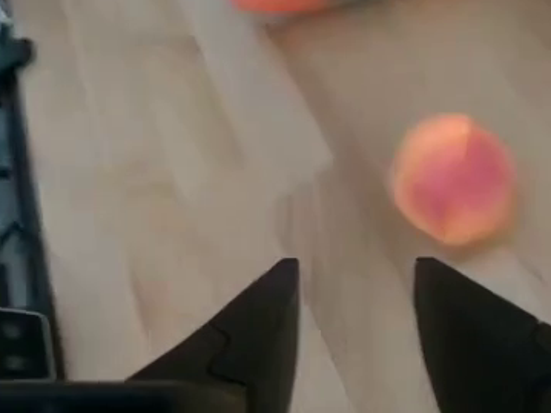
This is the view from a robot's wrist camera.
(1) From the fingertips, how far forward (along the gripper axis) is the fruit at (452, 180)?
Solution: 86 mm
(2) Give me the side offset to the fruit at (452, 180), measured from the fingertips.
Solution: 40 mm to the right
